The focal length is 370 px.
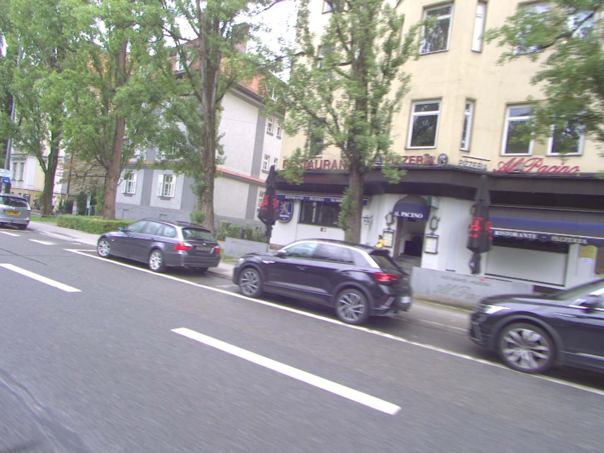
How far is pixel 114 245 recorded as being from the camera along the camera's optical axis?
11.7 meters

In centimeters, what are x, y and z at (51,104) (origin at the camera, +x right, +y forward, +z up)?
(-1447, 2210, 675)

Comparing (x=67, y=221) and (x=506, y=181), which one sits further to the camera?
(x=67, y=221)

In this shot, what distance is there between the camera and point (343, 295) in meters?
7.20

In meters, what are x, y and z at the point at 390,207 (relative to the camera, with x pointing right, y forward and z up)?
(4.28, 17.77, 0.87)

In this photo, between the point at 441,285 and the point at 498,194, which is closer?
the point at 441,285

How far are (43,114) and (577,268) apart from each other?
3248cm

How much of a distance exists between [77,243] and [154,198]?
1641 centimetres

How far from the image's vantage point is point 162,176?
30.9m

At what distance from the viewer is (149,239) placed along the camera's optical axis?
10782mm

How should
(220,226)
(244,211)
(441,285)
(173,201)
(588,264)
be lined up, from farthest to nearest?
(244,211) > (173,201) > (220,226) > (588,264) > (441,285)

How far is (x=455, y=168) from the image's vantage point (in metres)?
15.0

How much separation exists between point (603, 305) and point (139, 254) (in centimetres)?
1063

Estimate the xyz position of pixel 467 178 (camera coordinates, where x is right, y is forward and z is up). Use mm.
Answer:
(6801, 15169, 1876)

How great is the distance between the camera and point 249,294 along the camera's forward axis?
8.50 metres

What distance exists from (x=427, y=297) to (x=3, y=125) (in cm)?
2968

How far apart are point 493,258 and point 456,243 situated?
1729 millimetres

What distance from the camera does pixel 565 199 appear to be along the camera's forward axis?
1466 centimetres

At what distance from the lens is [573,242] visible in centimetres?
1266

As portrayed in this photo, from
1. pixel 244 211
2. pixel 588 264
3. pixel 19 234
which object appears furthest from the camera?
pixel 244 211

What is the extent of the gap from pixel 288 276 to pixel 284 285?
0.20 metres

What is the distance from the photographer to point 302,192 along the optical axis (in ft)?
73.6

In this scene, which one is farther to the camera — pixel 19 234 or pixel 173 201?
pixel 173 201
